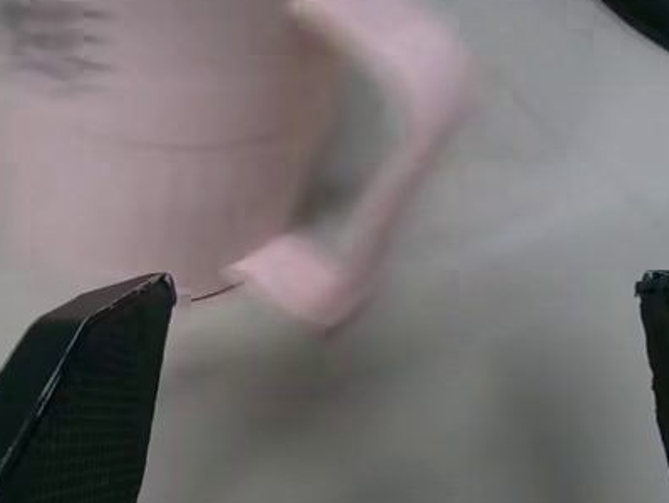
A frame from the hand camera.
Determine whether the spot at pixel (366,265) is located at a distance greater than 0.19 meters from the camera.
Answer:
no
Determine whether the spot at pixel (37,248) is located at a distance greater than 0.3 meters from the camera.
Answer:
no
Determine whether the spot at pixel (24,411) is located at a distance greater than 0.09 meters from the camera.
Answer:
no
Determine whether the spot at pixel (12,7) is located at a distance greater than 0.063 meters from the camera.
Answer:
yes
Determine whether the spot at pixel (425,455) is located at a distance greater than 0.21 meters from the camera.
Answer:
no
